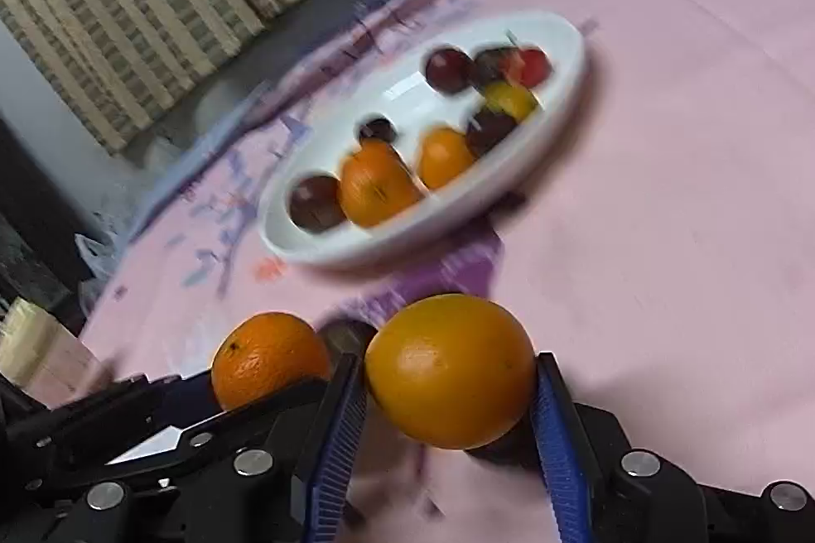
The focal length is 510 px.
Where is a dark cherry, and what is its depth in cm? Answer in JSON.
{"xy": [489, 128], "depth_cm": 24.8}
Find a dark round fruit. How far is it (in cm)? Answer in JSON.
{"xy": [314, 199], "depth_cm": 32.4}
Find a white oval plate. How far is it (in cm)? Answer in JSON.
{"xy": [397, 94], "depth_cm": 43.7}
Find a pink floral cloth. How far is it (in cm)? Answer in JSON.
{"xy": [788, 210], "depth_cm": 16.2}
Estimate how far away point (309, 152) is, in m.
0.422
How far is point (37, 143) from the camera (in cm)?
130.9
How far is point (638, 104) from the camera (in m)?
0.257
